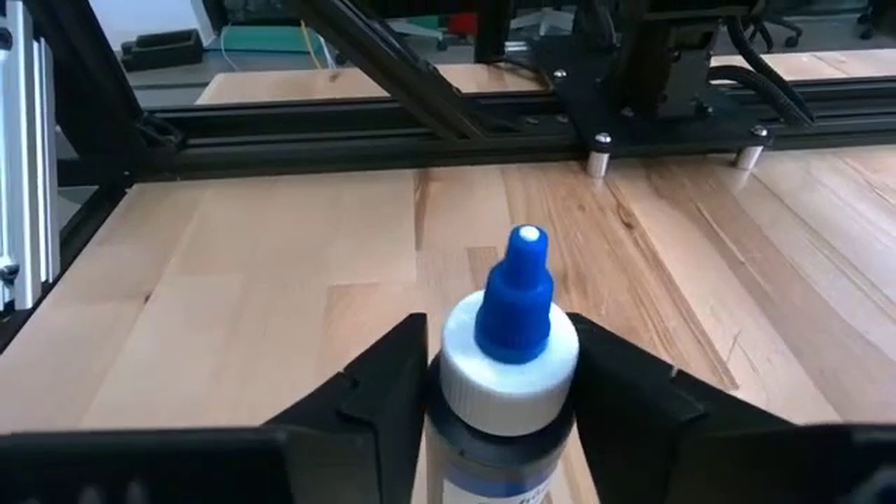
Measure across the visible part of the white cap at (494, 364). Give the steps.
Actual size ≈ 2.4 cm
Edge pixels: (441, 355), (572, 378)
Size in the image = sqrt((572 - 441)^2 + (378 - 355)^2) = 133 px
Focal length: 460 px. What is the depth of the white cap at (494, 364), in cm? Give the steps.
Distance = focal length * actual size / size in the image = 460 * 2.4 / 133 = 8.3 cm
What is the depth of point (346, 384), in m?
0.070
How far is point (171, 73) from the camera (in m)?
2.417
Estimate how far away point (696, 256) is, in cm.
24.3
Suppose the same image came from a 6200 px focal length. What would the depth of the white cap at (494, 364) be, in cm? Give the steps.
Distance = focal length * actual size / size in the image = 6200 * 2.4 / 133 = 111.9 cm
